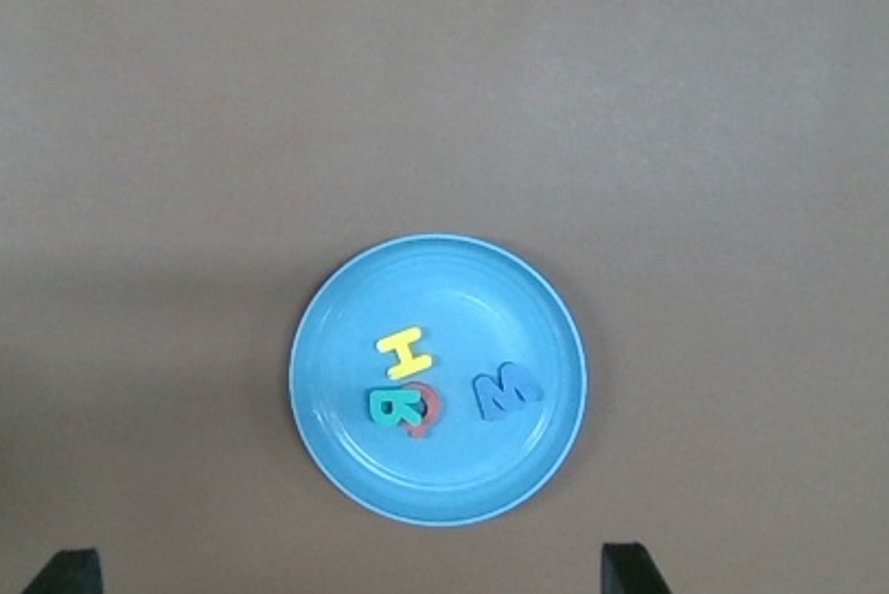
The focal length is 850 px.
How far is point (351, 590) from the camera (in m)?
0.602
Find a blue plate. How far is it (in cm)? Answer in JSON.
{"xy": [436, 367], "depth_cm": 58.0}
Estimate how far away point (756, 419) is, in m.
0.572
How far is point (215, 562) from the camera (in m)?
0.608
